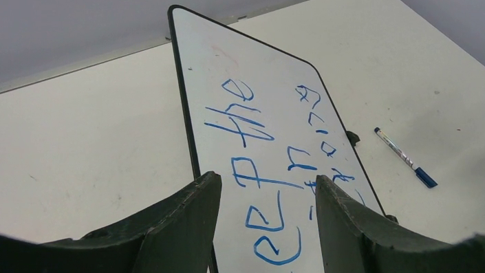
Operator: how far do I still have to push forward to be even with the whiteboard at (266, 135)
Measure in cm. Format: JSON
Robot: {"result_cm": 16.2}
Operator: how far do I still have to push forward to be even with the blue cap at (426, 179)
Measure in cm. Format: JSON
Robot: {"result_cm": 19.7}
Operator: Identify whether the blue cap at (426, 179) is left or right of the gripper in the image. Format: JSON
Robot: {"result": "right"}
